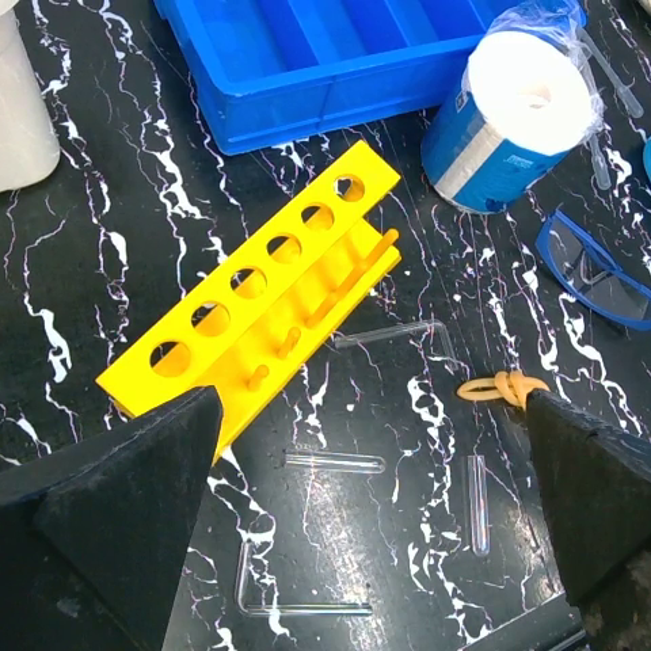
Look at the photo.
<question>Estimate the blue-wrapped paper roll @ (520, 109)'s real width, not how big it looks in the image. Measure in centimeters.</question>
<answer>around 9.6 cm</answer>
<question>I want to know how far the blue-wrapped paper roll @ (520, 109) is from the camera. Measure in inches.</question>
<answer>around 15.7 in</answer>
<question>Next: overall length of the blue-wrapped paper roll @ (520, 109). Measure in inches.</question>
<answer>around 5.8 in</answer>
